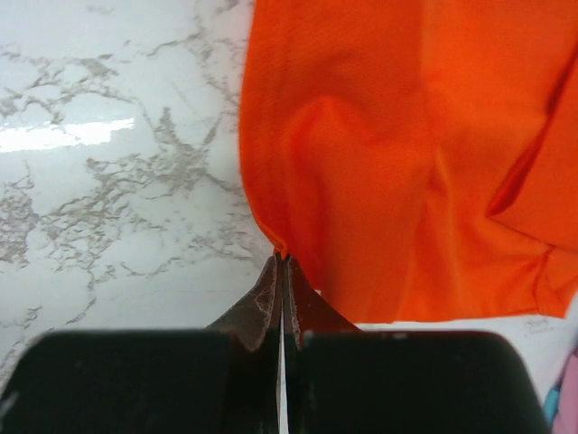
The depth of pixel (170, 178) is 5.7 in.
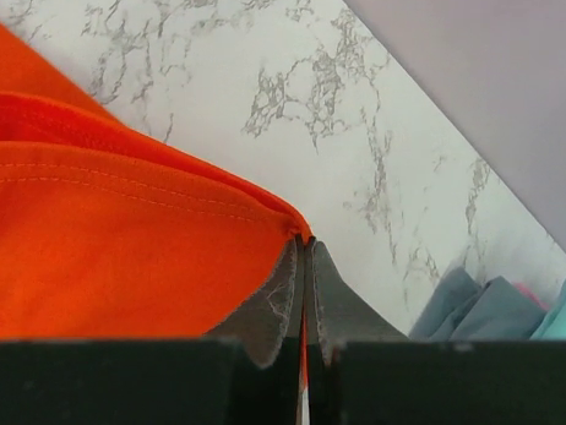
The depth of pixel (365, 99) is 14.1 in.
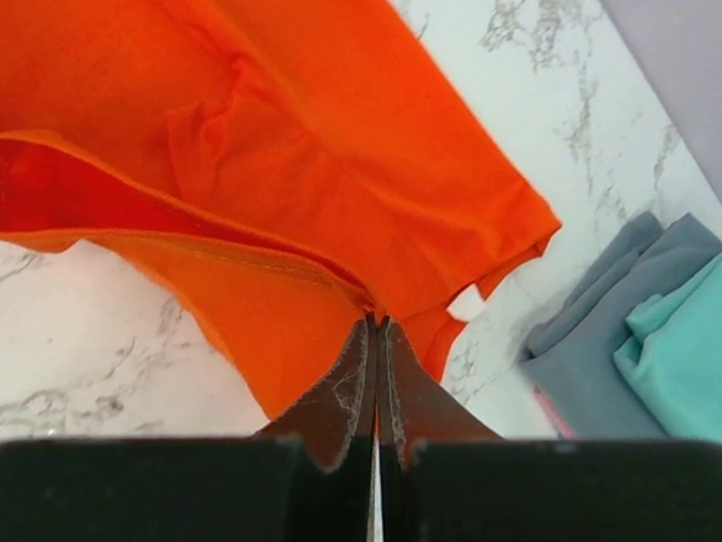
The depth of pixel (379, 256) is 13.7 in.
